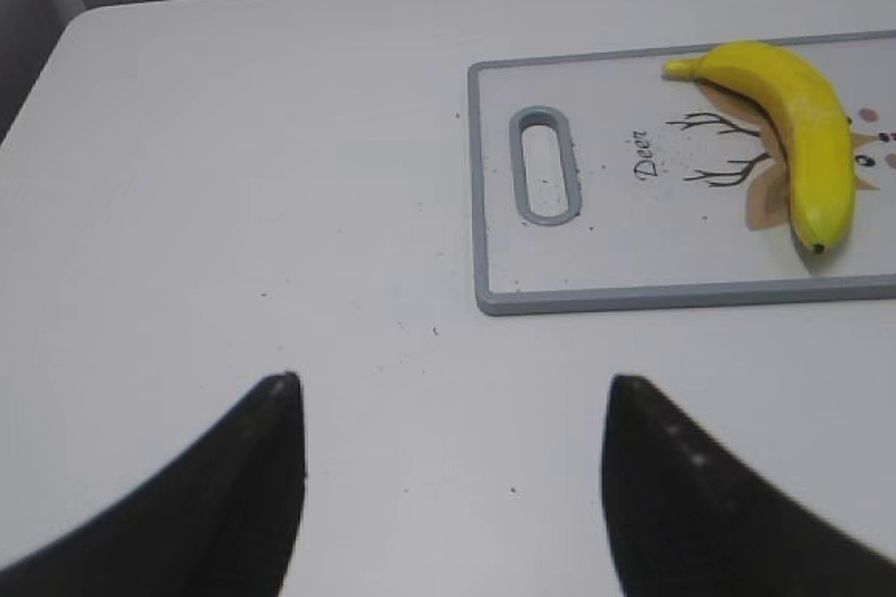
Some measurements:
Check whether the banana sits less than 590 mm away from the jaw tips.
Yes.
